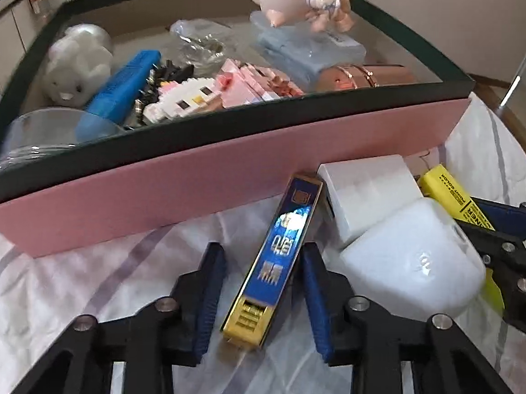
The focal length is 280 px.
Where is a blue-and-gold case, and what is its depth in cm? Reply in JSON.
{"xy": [250, 316], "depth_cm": 9.6}
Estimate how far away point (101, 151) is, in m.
0.083
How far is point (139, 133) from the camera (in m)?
0.085
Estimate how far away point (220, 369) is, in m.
0.090
